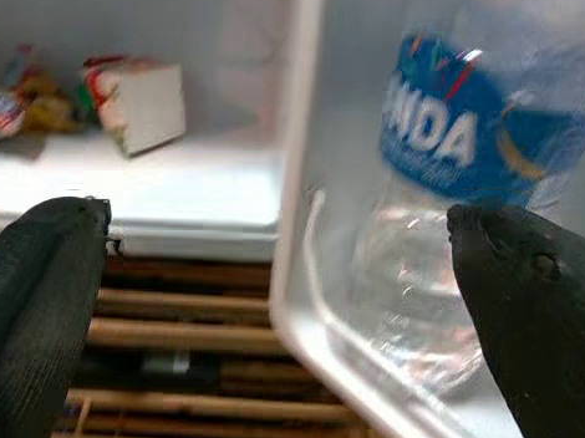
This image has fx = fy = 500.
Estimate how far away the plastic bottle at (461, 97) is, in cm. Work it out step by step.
Actual span ~ 6.0 cm
Opposite edges: (397, 64), (578, 159)
Apparent span = sqrt((578 - 397)**2 + (159 - 64)**2) = 204 px
Depth = focal length * actual span / apparent span = 500 * 6.0 / 204 = 14.7 cm
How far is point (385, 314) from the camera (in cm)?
19.7
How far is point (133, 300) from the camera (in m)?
0.365
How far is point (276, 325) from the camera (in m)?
0.247
